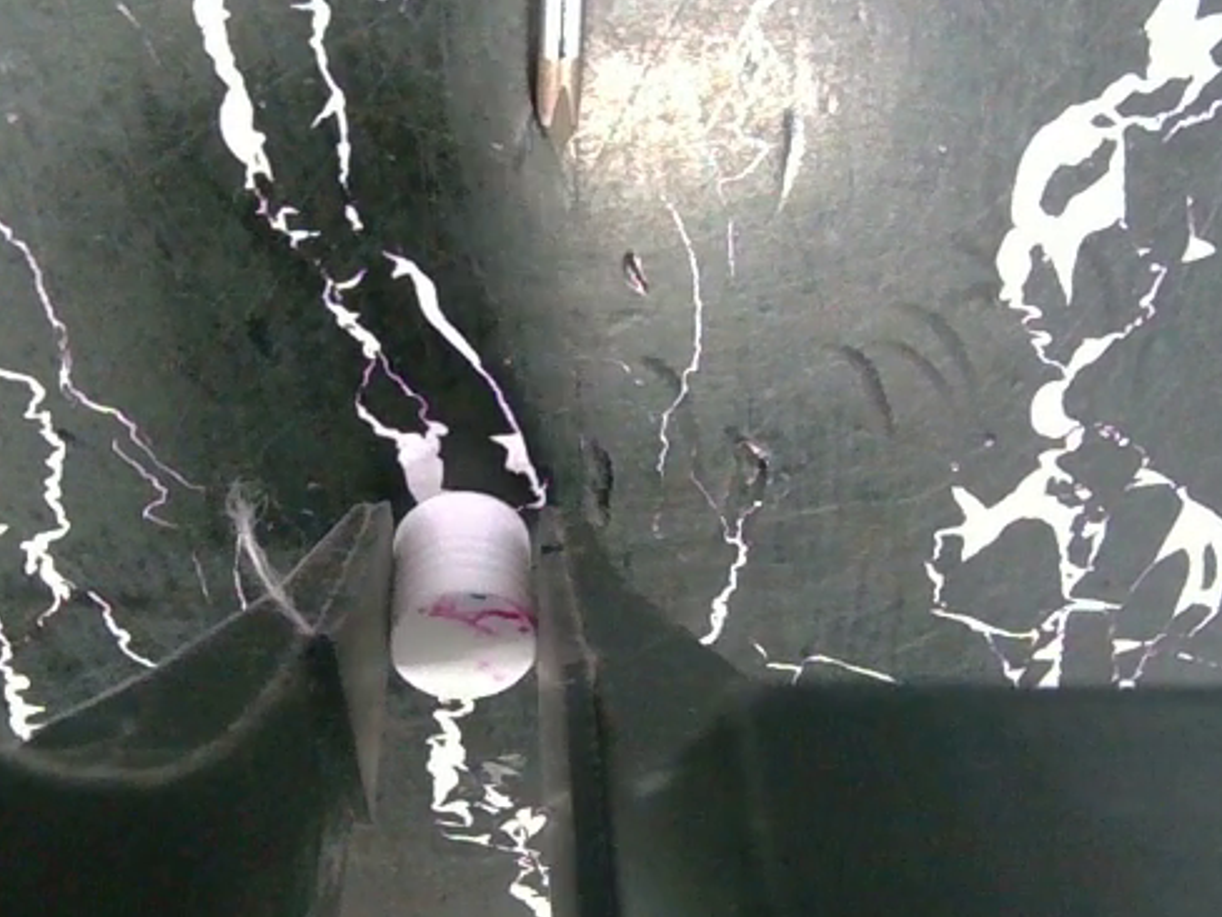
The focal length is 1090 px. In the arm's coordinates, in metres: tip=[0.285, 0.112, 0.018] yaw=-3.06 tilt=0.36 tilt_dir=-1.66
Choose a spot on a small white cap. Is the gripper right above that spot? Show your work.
Small white cap: at (462, 547)
Where the gripper would land: (463, 530)
Offset right in the picture ≈ -0.001 m
Offset up in the picture ≈ 0.001 m
Picture right, in the arm's axes = (cos(yaw), sin(yaw)) = (cos(-3.06), sin(-3.06)) = (-0.997, -0.082)
Picture up, in the arm's axes = (-sin(yaw), cos(yaw)) = (0.082, -0.997)
Move = offset right * picture right + offset up * picture up = -0.001 * (-0.997, -0.082) + 0.001 * (0.082, -0.997) = (0.001, -0.001) m
Goal = tip + move = (0.285, 0.112) + (0.001, -0.001) = (0.286, 0.111) m
Length of the move = sqrt(0.001^2 + (-0.001)^2) = 0.001 m
Lined up (within 0.02 m)? 0.001 < 0.02, so yes
